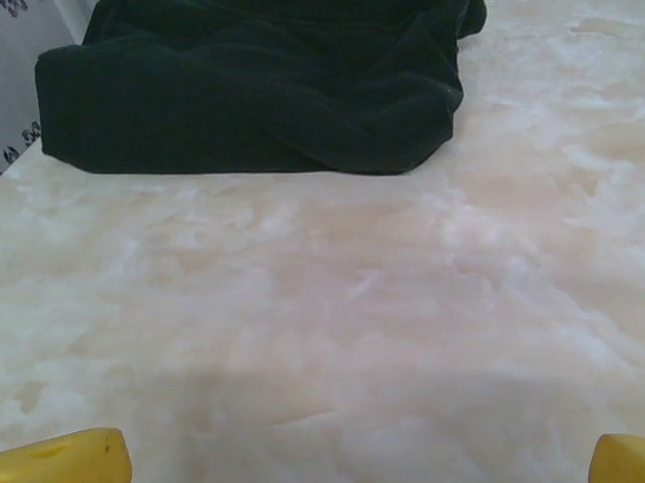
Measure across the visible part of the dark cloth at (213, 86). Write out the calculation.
Physical span ≈ 21.8 cm
Edge pixels: (37, 86), (461, 86)
Span in the image = 461 - 37 = 424 px
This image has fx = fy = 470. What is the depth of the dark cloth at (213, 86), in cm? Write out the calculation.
Distance from the camera = focal length × physical span / span in the image = 470 × 21.8 / 424 = 24.2 cm
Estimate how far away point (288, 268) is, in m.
0.20
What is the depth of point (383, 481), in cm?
14.3
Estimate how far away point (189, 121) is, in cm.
23.3
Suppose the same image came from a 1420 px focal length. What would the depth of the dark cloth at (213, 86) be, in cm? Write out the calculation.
Distance from the camera = focal length × physical span / span in the image = 1420 × 21.8 / 424 = 73.0 cm
